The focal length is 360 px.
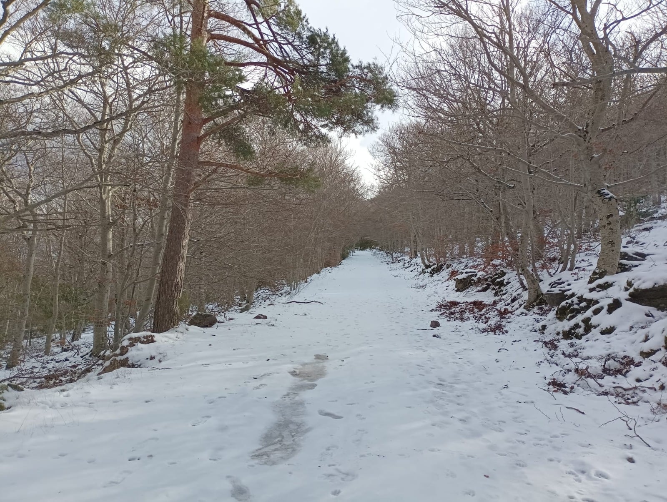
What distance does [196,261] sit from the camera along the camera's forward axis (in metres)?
11.2

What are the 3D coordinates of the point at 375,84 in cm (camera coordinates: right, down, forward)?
(82, -321, 696)

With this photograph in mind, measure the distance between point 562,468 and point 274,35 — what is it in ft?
24.7

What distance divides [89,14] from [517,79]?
802cm

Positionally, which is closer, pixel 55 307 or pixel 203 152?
pixel 203 152

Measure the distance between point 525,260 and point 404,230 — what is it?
22.4m

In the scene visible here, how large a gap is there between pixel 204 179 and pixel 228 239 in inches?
152

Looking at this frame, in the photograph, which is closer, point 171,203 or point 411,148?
point 171,203

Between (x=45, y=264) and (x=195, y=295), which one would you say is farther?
(x=45, y=264)

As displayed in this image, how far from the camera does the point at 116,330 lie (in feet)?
27.6

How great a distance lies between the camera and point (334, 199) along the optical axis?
803 inches

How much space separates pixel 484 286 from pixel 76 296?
12.8 m

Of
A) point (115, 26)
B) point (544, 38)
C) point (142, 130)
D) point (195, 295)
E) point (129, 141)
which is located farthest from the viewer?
point (195, 295)

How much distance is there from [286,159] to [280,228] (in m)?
5.39

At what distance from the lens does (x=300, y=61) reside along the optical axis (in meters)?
6.89

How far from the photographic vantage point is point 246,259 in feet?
38.4

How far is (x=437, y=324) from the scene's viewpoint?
8164 mm

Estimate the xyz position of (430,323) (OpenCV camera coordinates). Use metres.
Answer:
(2.26, 1.69, 8.41)

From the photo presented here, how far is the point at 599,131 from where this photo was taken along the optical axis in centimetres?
622

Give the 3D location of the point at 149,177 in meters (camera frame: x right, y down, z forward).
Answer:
(-2.54, -1.01, 4.96)

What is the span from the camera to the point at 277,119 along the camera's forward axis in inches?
261

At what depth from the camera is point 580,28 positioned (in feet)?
18.7

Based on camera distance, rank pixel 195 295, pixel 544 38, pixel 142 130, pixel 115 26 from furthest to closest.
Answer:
1. pixel 195 295
2. pixel 142 130
3. pixel 544 38
4. pixel 115 26
